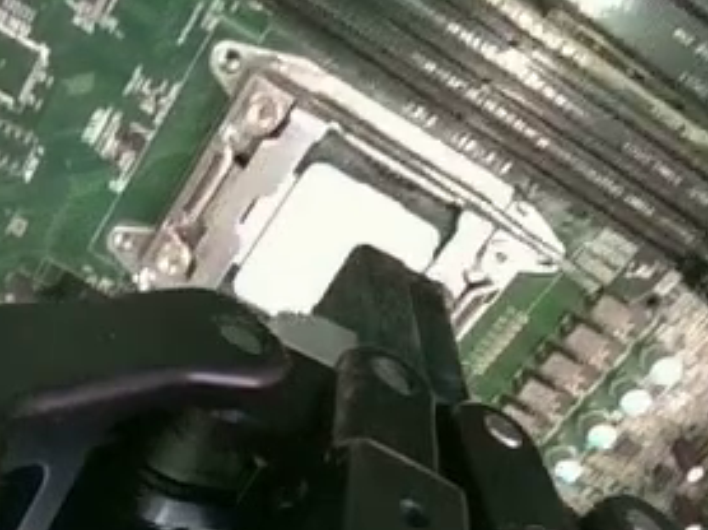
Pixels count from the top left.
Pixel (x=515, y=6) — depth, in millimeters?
238mm
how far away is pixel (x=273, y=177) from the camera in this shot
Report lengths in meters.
0.250m
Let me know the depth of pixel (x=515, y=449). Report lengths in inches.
4.9in
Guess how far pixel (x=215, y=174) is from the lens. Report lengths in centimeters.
25.1cm
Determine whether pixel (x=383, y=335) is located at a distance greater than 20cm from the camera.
no
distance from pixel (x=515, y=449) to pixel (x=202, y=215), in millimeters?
150mm
